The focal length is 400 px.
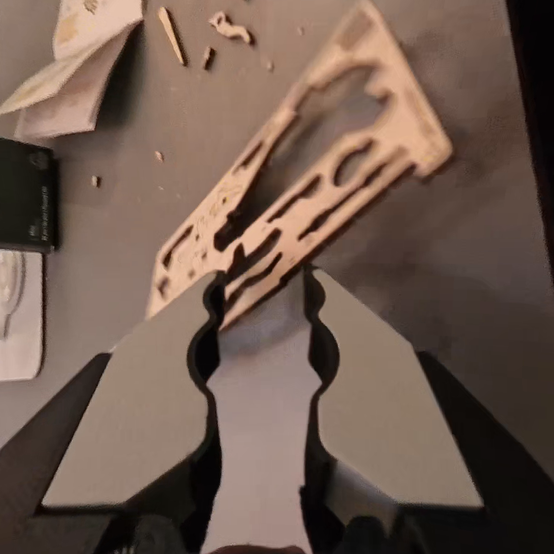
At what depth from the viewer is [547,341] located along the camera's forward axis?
11.7cm

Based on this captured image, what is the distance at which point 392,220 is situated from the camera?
0.153 metres

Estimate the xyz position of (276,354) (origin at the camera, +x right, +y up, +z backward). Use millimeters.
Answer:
(0, -37, -181)

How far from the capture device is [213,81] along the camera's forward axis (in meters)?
0.234

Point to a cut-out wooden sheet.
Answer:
(308,173)

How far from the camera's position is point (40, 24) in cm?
44.4

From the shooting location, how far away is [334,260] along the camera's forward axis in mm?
167

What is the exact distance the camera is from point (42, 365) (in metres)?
0.363

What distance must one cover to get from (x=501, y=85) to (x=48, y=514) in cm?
16.3

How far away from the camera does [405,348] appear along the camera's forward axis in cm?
9.5

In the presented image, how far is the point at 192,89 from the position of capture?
0.811 ft

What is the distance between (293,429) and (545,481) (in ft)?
0.384

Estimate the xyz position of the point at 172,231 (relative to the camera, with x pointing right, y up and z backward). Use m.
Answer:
(-0.065, 0.026, -0.246)
